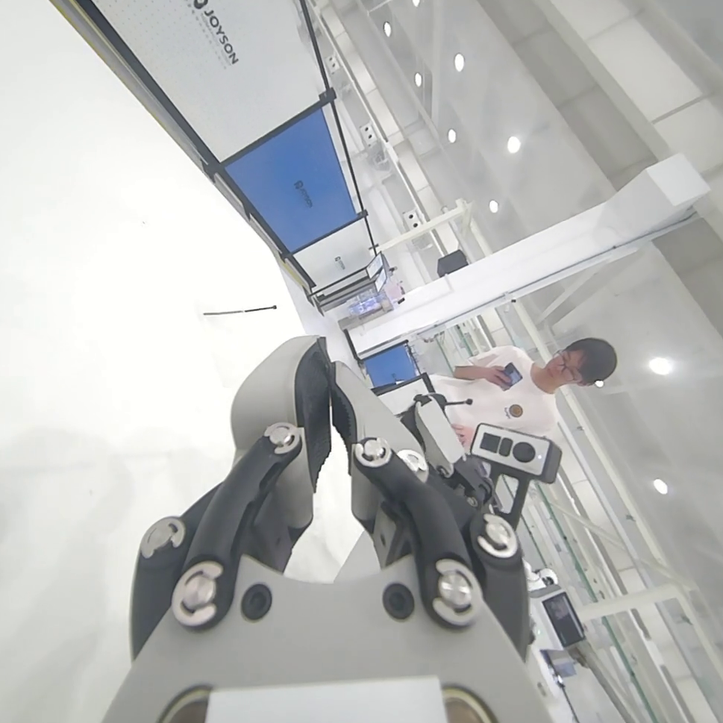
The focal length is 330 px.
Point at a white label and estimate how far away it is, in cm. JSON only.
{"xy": [378, 705], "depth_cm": 4.6}
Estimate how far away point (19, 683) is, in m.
0.106
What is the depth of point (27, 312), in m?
0.159
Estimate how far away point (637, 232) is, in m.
2.642
